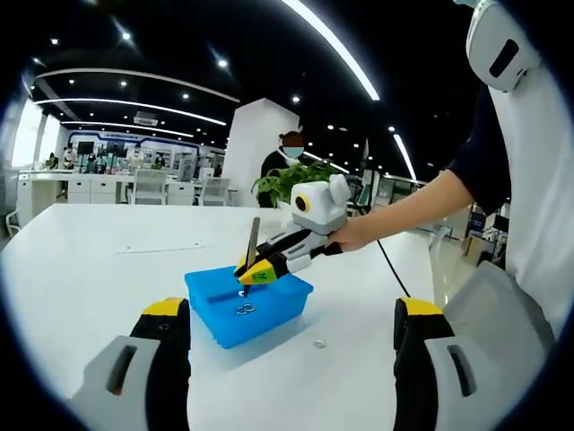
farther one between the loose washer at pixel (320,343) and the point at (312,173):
The point at (312,173).
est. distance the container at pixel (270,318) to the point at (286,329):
4.0 centimetres.
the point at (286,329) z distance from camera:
24.2 centimetres.
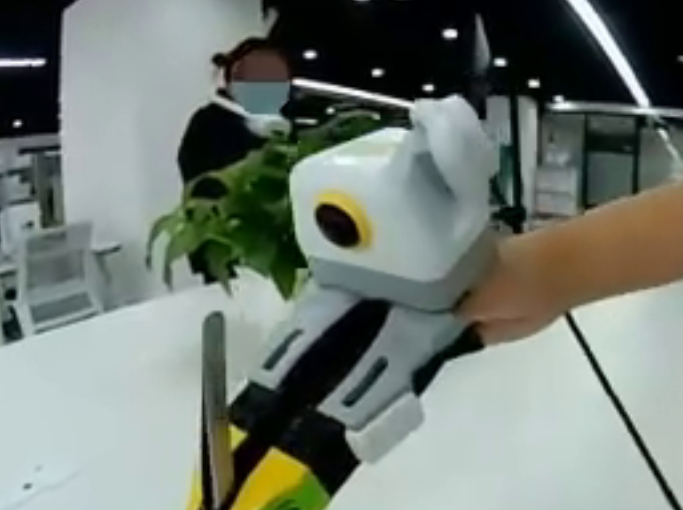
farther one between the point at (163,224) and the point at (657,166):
The point at (657,166).
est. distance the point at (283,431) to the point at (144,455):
33.4 centimetres.
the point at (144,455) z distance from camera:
49.7 centimetres.
